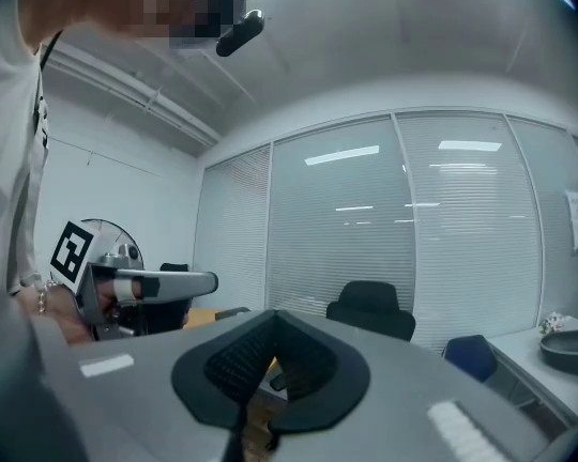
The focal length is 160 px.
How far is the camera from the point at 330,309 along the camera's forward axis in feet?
3.24

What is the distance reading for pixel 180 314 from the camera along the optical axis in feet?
0.46

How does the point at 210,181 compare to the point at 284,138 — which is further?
the point at 210,181

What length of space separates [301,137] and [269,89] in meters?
1.09

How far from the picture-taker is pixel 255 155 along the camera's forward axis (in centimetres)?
160.2

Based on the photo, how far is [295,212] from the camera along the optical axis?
129.2 centimetres

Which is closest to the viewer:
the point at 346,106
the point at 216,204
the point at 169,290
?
the point at 169,290

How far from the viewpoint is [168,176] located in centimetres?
174.9

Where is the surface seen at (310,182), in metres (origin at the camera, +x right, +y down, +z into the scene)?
(0.180, -0.393, 1.277)

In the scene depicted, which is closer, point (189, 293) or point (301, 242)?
point (189, 293)

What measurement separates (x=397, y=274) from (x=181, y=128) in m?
2.61

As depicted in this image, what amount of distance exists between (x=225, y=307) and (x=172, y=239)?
1099 millimetres

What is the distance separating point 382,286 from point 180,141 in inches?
113.87

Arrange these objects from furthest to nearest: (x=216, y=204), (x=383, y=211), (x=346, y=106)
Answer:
(x=216, y=204) > (x=346, y=106) > (x=383, y=211)

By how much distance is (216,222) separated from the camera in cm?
169.6

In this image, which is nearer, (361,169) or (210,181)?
(361,169)

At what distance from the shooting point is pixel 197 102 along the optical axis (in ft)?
6.20

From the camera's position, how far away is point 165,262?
1.62m

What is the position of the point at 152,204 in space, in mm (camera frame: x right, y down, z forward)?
(-1639, -329, 1556)

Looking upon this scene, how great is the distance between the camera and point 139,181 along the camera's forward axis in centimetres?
142.6

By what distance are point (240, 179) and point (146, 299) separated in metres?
1.70

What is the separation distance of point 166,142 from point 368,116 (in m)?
2.44

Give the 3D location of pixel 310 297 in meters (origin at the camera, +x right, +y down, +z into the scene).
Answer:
(0.165, 0.487, 1.126)
